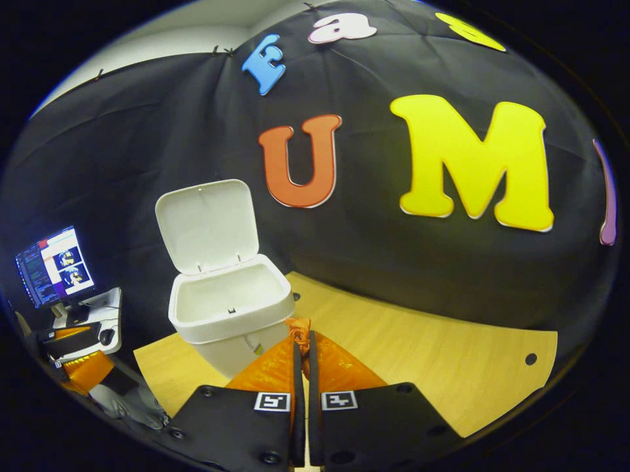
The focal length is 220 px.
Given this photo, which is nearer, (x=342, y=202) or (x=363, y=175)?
(x=363, y=175)

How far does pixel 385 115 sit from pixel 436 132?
11.8 cm

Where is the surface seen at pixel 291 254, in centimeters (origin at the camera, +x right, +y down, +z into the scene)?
(-7.7, 6.8, 69.2)

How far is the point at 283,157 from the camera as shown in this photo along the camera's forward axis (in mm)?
546

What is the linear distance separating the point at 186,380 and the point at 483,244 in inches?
30.34

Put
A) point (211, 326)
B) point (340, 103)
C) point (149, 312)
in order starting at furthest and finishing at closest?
point (149, 312) > point (340, 103) > point (211, 326)

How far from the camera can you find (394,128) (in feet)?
1.192

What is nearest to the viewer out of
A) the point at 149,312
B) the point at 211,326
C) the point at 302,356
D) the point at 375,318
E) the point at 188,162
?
the point at 302,356

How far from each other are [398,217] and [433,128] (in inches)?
9.18

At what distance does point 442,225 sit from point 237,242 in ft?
1.359

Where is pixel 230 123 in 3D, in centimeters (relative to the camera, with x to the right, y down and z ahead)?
(-26.4, -41.4, 54.6)

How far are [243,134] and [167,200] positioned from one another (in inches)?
15.21

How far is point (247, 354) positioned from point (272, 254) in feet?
1.598

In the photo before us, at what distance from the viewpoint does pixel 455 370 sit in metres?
0.304

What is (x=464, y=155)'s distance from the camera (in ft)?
0.959

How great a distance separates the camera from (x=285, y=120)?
496mm

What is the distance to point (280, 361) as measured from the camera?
0.306 feet

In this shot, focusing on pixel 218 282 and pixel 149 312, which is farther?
pixel 149 312

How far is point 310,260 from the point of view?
0.666 meters

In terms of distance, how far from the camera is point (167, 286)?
0.887m

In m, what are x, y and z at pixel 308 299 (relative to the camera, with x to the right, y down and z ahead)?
(-0.019, 0.235, 0.655)

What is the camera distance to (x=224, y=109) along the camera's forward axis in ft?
1.737

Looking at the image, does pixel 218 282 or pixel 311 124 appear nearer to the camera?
pixel 218 282
